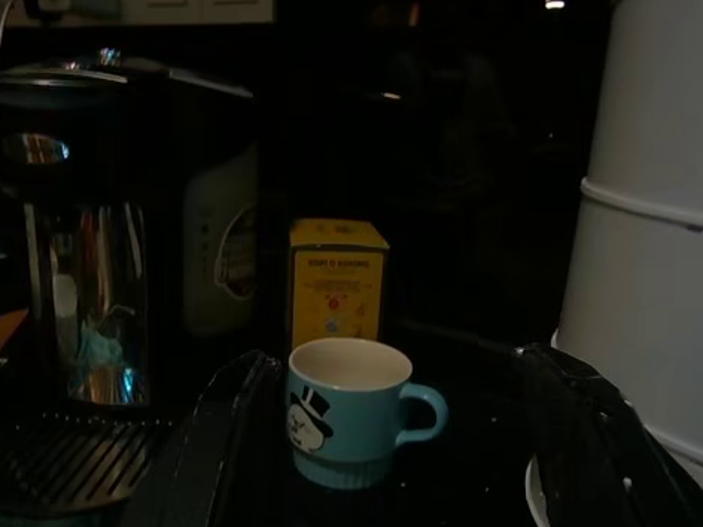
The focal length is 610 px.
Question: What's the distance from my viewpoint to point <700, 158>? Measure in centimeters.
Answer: 24.0 cm

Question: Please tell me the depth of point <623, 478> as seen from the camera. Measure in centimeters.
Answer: 7.2 cm

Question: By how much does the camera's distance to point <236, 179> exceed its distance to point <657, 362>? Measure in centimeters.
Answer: 16.2 cm

